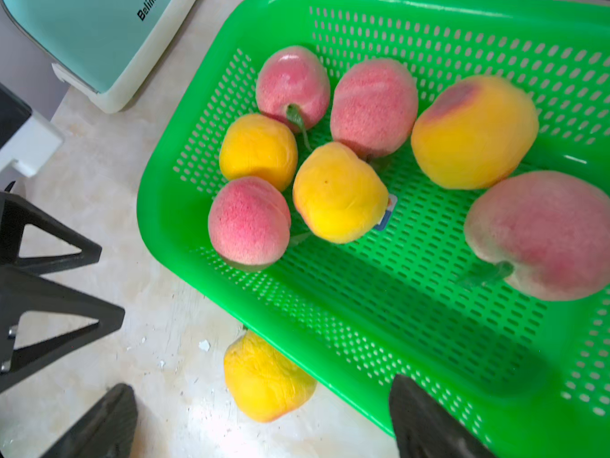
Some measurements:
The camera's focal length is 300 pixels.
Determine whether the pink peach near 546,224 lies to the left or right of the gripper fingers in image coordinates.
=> right
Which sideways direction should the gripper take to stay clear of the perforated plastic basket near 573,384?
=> left
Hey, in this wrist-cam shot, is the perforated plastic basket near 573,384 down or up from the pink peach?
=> down
